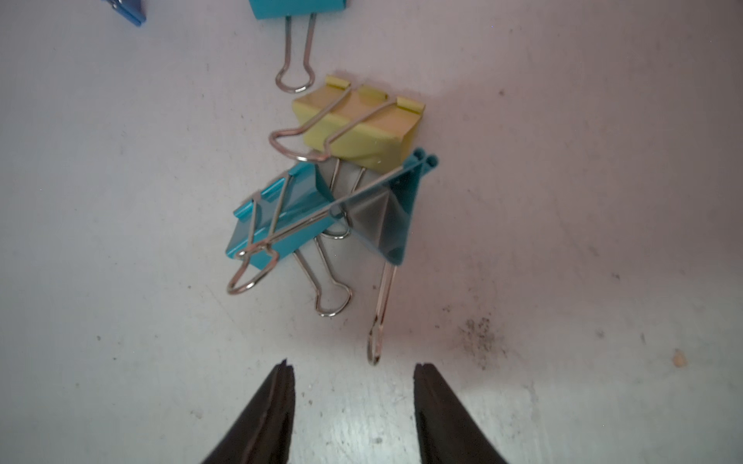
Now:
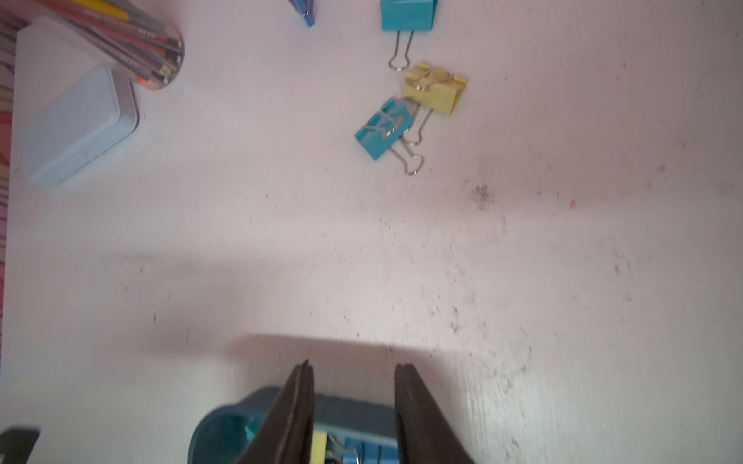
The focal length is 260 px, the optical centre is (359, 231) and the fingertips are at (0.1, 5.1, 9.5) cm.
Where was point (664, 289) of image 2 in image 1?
out of view
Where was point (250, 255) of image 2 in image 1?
[83, 446]
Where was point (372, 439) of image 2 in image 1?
out of view
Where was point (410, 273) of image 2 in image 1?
out of view
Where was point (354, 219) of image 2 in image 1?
[246, 386]
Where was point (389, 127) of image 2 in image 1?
[283, 225]
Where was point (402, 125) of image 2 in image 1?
[311, 212]
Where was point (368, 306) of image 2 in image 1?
out of view
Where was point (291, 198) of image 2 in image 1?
[138, 343]
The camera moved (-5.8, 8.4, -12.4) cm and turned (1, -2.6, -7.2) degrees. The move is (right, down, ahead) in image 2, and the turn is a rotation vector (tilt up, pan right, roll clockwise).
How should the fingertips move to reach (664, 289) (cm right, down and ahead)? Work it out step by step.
In image 1: out of view, so can't triangulate
Estimated depth ≈ 19.8 cm
Right of the camera ≈ 23.3 cm
Down from the camera ≈ 4.1 cm
Offset = (right, down, depth) - fingertips = (23.3, 4.1, 19.8) - (0.1, 5.1, 9.5) = (23.2, -1.0, 10.3) cm
Between the fingers? no
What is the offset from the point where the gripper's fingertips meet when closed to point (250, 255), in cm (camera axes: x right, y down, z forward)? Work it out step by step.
In image 1: (83, 446)
Lens distortion: small
Corrected for the turn = (83, 446) rotated by (-1, 2.6, 7.2) degrees = (80, 409)
Disparity in x = 80 - 250 = -170 px
Pixels from centre = 80 - 359 = -279 px
Depth = (focal length × move right - pixels from centre × move ahead) / disparity = (260 × (-5.8) - (-279) × (-12.4)) / (-170) = (-1508 - 3459.6) / (-170) = -4967.6 / (-170) = 29.2 cm
Right of the camera ≈ -12.2 cm
Down from the camera ≈ 2.5 cm
Offset = (right, down, depth) - fingertips = (-12.2, 2.5, 29.2) - (0.1, 5.1, 9.5) = (-12.3, -2.6, 19.7) cm
Between the fingers? no
